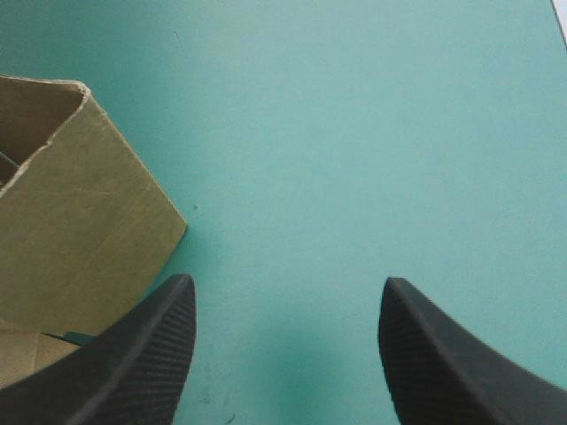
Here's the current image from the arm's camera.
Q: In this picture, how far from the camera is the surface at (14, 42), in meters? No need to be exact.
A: About 0.42m.
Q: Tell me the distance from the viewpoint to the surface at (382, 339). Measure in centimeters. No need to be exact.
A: About 12cm.
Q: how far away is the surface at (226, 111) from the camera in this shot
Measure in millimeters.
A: About 381mm.
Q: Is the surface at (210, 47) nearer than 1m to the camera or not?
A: Yes.
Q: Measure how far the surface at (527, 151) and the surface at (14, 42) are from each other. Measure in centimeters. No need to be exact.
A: About 47cm.
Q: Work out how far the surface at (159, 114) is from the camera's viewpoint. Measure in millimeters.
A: About 383mm.
